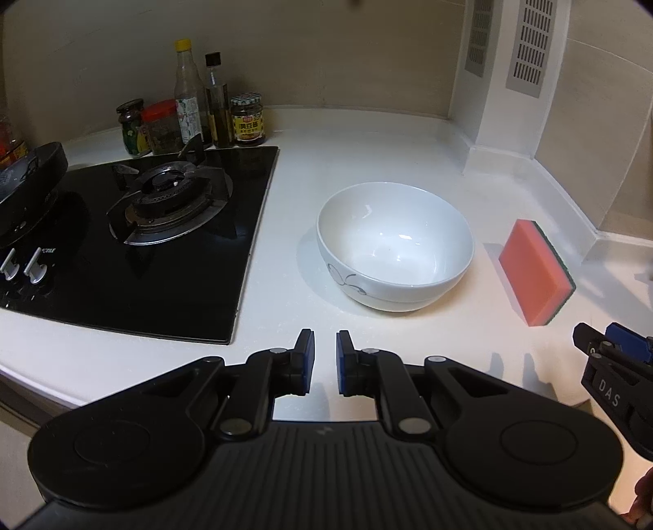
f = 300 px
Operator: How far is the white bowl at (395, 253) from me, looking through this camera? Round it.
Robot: 14 inches
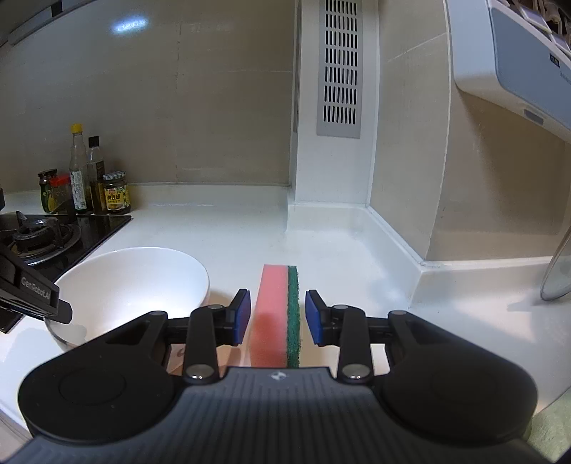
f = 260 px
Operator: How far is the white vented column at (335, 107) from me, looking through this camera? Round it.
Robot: 17 inches
